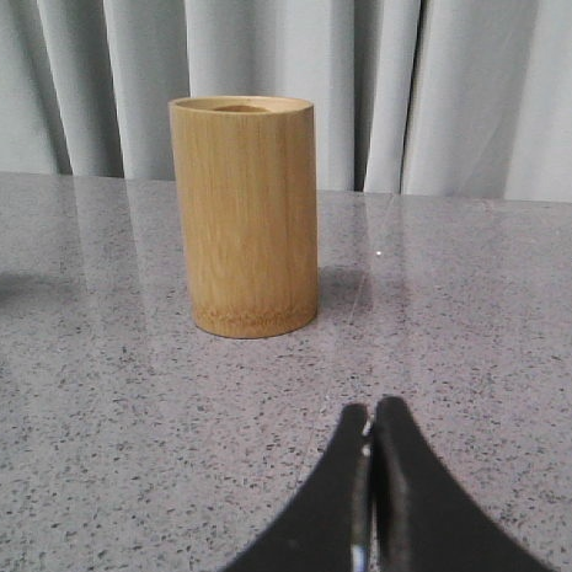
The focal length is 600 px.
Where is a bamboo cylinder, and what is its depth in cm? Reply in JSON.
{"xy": [242, 214], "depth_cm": 32.1}
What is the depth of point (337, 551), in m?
0.067
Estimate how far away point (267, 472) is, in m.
0.249
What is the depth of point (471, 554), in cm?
6.6
